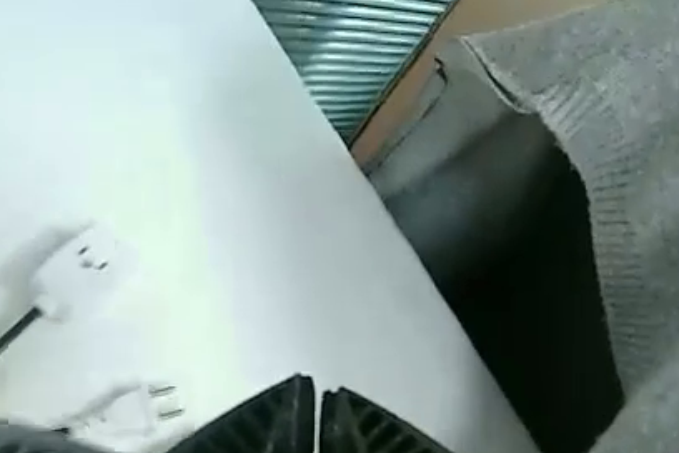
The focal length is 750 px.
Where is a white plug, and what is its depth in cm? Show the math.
Pixel: (82, 273)
Edge pixels: (57, 249), (103, 298)
Size in the image = sqrt((103 - 57)^2 + (298 - 249)^2) = 67 px
Physical size ≈ 3.4 cm
Depth = focal length * physical size / size in the image = 750 * 3.4 / 67 = 38.1 cm
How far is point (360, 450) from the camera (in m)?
0.108
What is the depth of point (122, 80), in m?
0.477
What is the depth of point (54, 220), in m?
0.396
